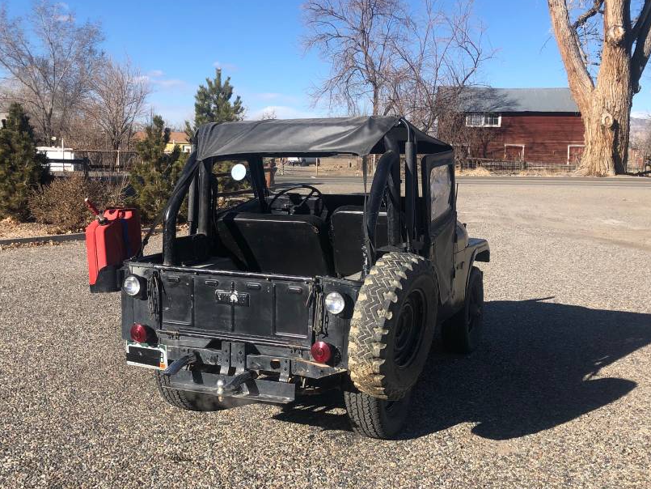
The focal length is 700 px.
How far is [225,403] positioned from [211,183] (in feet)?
5.61

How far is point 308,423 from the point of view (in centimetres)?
473

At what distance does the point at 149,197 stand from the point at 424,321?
40.4ft

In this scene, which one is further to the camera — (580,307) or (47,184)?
(47,184)

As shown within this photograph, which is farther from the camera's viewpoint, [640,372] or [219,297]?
[640,372]

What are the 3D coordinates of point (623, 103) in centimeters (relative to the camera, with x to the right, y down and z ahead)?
(1494, -707, 3552)

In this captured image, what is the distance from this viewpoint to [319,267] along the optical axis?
5.16 metres

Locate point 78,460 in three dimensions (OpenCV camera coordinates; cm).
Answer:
(-146, 127, 407)

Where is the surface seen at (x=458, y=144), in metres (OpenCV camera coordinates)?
(9.03, -6.75, 47.68)

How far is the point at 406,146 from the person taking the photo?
469cm

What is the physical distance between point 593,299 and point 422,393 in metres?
4.50

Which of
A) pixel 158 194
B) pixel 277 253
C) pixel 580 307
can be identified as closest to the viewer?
pixel 277 253

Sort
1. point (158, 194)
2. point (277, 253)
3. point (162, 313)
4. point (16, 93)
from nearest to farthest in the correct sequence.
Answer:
point (162, 313), point (277, 253), point (158, 194), point (16, 93)

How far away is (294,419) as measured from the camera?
188 inches

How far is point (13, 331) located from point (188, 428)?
3.29m

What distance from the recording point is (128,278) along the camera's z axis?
14.5 ft

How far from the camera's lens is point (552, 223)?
58.8 feet

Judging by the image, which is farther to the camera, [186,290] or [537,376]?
[537,376]

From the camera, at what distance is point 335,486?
382cm

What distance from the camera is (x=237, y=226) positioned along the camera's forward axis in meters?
5.27

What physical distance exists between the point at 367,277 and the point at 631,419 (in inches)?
93.7

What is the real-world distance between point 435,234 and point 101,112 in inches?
1601

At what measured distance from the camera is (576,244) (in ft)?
47.0
